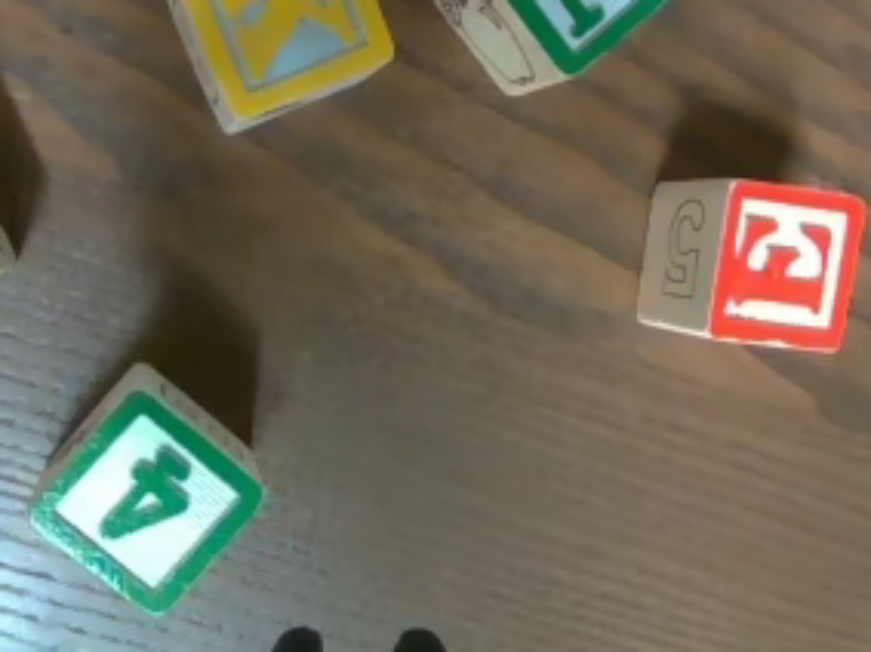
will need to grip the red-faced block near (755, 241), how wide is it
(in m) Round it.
0.04m

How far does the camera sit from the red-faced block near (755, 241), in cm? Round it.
19cm

